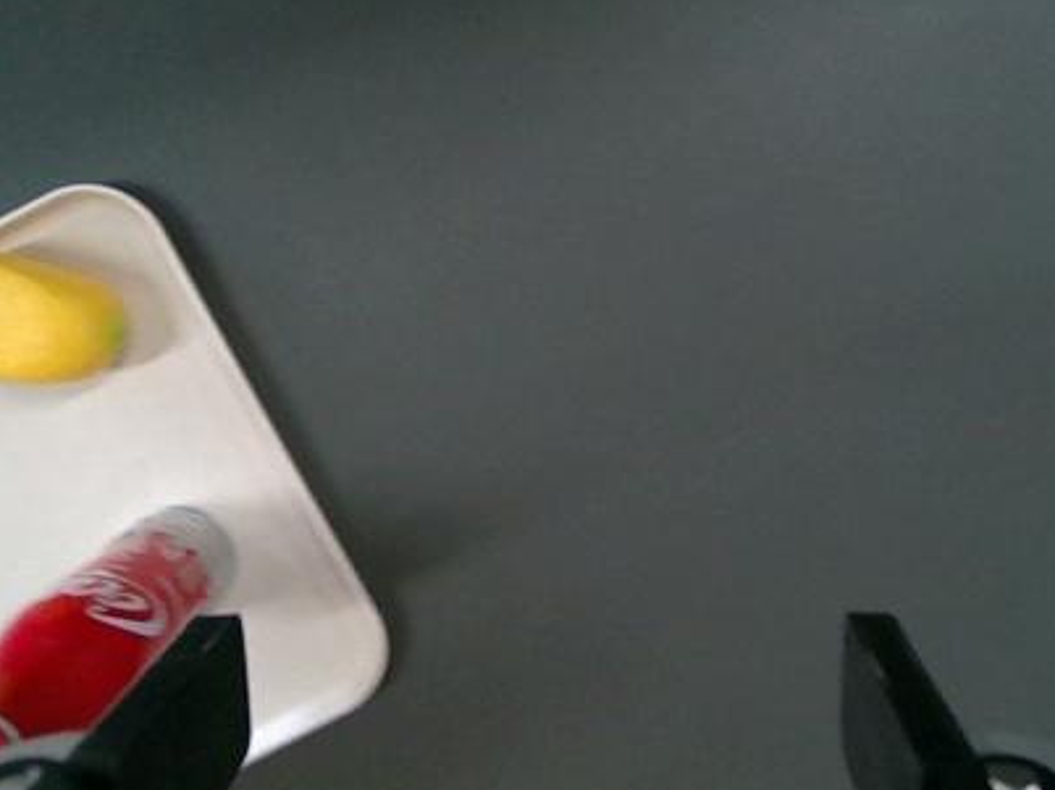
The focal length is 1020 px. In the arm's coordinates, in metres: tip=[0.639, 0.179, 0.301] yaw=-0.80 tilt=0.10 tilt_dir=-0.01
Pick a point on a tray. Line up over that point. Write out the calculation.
Tray: at (248, 523)
Going straight down, the gripper lands at: (533, 364)
Gap right in the picture ≈ -0.131 m
Gap up in the picture ≈ -0.069 m
Picture right, in the arm's axes = (cos(yaw), sin(yaw)) = (cos(-0.80), sin(-0.80)) = (0.697, -0.717)
Picture up, in the arm's axes = (-sin(yaw), cos(yaw)) = (0.717, 0.697)
Move = gap right · picture right + gap up · picture up = -0.131 · (0.697, -0.717) + (-0.069) · (0.717, 0.697) = (-0.141, 0.046) m
Target = tip + move = (0.639, 0.179) + (-0.141, 0.046) = (0.498, 0.225) m
Length of the move = √((-0.141)² + 0.046²) = 0.148 m
Already lined up (within 0.02 m)? 0.148 ≥ 0.02, so no
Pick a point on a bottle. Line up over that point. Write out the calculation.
Bottle: at (74, 652)
Going straight down, the gripper lands at: (533, 364)
Gap right in the picture ≈ -0.149 m
Gap up in the picture ≈ -0.070 m
Picture right, in the arm's axes = (cos(yaw), sin(yaw)) = (cos(-0.80), sin(-0.80)) = (0.697, -0.717)
Picture up, in the arm's axes = (-sin(yaw), cos(yaw)) = (0.717, 0.697)
Move = gap right · picture right + gap up · picture up = -0.149 · (0.697, -0.717) + (-0.070) · (0.717, 0.697) = (-0.154, 0.058) m
Target = tip + move = (0.639, 0.179) + (-0.154, 0.058) = (0.485, 0.237) m
Length of the move = √((-0.154)² + 0.058²) = 0.165 m
Already lined up (within 0.02 m)? 0.165 ≥ 0.02, so no
